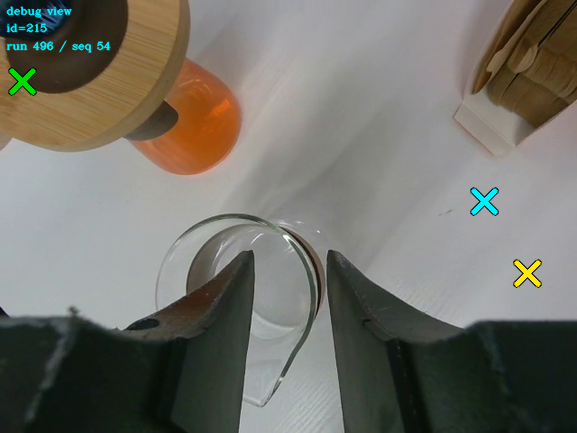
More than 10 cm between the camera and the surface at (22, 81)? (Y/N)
Y
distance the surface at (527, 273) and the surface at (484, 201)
5.9 cm
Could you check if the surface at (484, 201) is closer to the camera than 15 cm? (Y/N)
N
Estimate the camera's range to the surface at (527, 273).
24.9 cm
